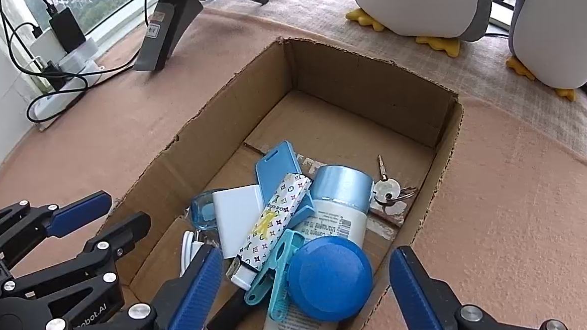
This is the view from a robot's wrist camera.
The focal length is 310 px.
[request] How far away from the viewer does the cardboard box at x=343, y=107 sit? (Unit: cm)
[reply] 28.5 cm.
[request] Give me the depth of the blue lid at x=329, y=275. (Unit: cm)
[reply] 16.8 cm.
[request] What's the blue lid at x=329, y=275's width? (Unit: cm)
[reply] 4.8 cm.
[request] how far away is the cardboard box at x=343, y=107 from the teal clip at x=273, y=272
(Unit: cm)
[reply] 16.6 cm.
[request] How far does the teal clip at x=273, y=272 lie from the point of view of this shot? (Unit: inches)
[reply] 7.3 in.
